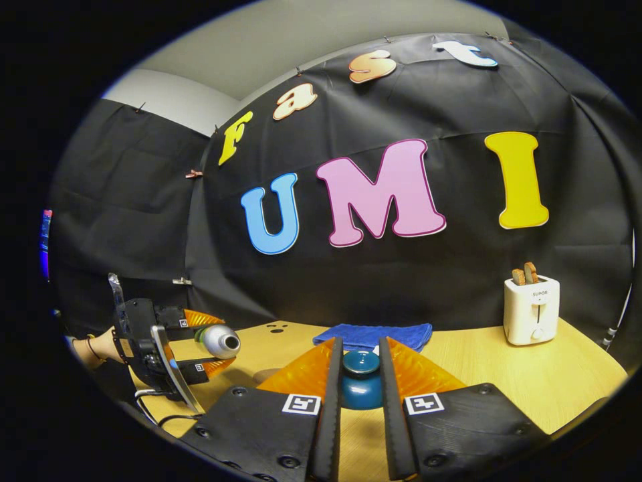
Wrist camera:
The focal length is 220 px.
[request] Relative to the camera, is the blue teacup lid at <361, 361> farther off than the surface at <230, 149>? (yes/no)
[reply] No.
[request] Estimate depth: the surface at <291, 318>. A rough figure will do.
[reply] About 87 centimeters.
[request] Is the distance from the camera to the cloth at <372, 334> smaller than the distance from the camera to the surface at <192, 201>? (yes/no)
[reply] Yes.
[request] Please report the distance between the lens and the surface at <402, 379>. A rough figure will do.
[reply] About 7 centimeters.
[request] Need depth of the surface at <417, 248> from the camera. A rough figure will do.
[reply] About 54 centimeters.
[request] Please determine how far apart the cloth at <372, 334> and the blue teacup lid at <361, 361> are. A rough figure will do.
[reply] About 56 centimeters.
